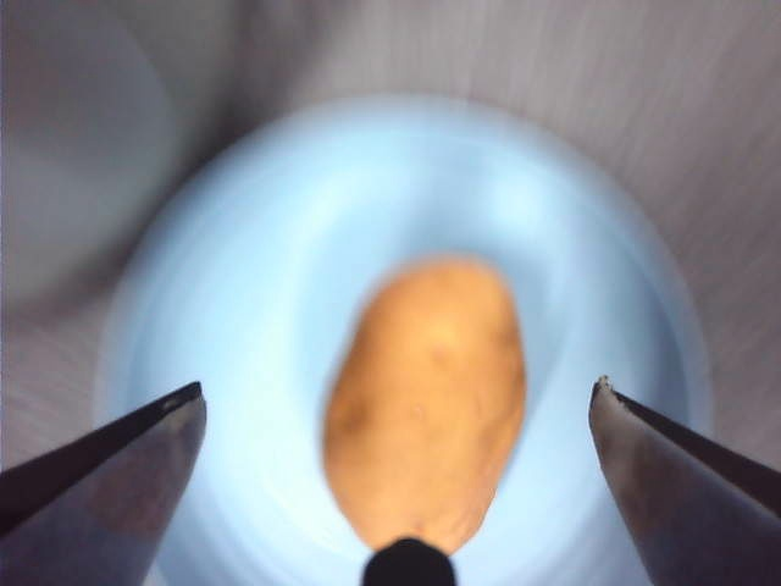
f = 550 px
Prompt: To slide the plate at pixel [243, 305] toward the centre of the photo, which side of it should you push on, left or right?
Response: left

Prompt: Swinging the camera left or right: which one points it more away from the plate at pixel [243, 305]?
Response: right

